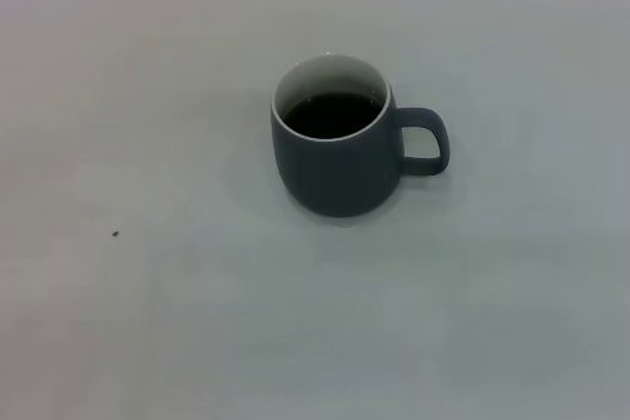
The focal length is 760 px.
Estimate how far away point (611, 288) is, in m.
0.530
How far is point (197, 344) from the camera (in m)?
0.512
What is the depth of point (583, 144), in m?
0.591
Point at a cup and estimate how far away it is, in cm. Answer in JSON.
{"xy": [341, 176], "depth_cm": 52.1}
